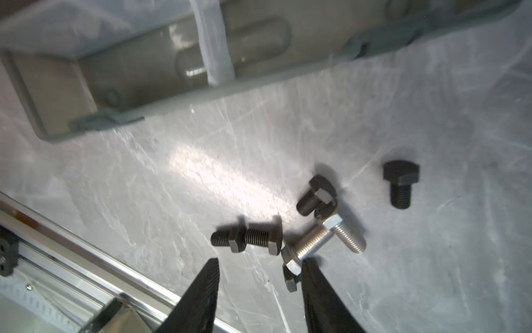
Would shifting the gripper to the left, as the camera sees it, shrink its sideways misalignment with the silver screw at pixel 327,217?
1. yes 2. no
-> 2. no
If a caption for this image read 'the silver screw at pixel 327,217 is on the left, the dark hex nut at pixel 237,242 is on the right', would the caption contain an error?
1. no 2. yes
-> 2. yes
